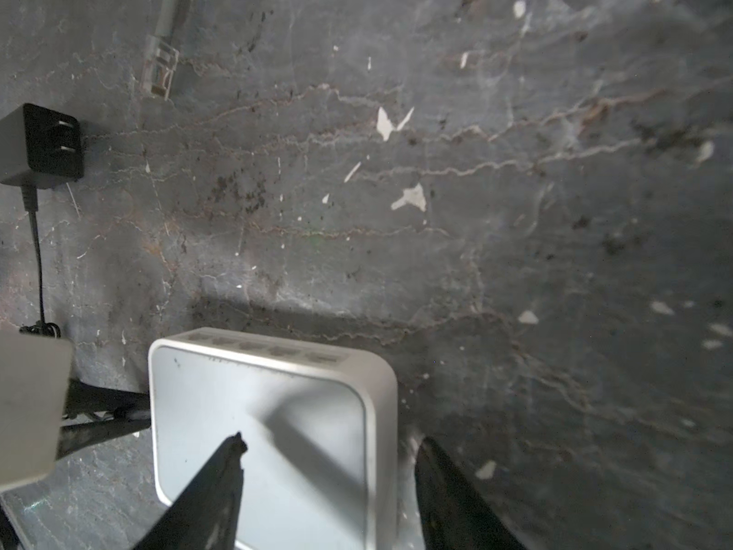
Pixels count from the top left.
**What's the range from the camera to pixel column 543, row 26? I need it in centimeters.**
~8.5 cm.

**Give me the range from the camera to pixel column 171, row 245. I need it in centimeters.**
~14.4 cm.

**Say the depth of pixel column 631, row 184. I need it in centimeters.**
~8.1 cm.

**what is distance between pixel column 659, row 181 and pixel column 171, row 245
I need it in centimeters.**
~17.7 cm.

**In terms of depth, which comes first from the camera: pixel column 659, row 181 or pixel column 102, row 365?**
Pixel column 659, row 181.

